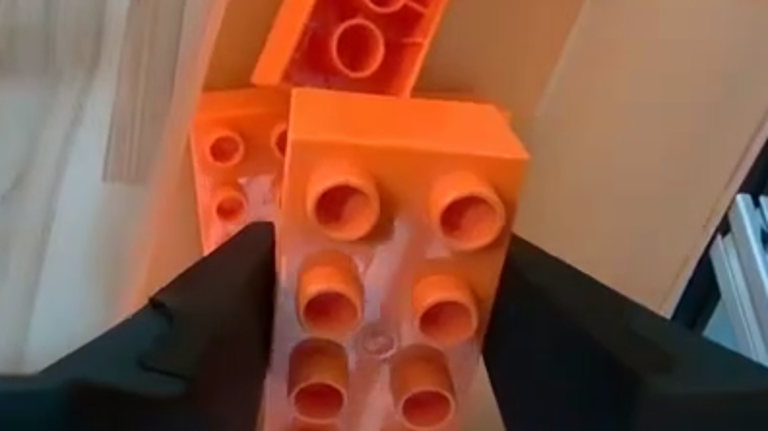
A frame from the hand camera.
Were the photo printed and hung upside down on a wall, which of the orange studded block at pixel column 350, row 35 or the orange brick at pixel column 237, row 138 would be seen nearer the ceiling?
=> the orange brick
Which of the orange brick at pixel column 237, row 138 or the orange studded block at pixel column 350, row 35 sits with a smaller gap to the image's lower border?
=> the orange brick
